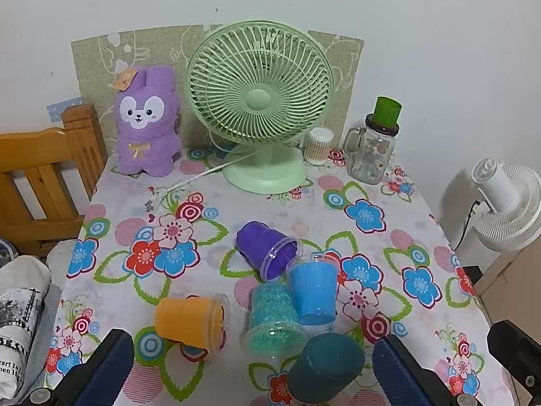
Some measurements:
**Question:** In camera depth, does carrying the light blue cup located at (x=314, y=290) to the small cotton-swab jar take it farther from the lens or closer to the lens?
**Answer:** farther

**Question:** Which way, left or right, should the white fan located at (x=507, y=203) be dragged across the image to reach the green desk fan located at (x=259, y=99)?
**Answer:** left

**Question:** To land on the purple plush rabbit, should the purple cup located at (x=266, y=247) move up or down on screen?
**Answer:** up

**Question:** Toward the green desk fan located at (x=259, y=99): must the purple plush rabbit shift left or right in the frame?
**Answer:** right

**Question:** Up or down in the image: which way must the dark teal cup located at (x=325, y=367) move to reach the purple plush rabbit?
**Answer:** up

**Question:** The white fan located at (x=507, y=203) stays put while the green desk fan located at (x=259, y=99) is moved to it. Is that move closer to the camera or farther from the camera?
**Answer:** farther

**Question:** In the picture, is the light blue cup located at (x=314, y=290) further left or further right than the purple plush rabbit?
**Answer:** right

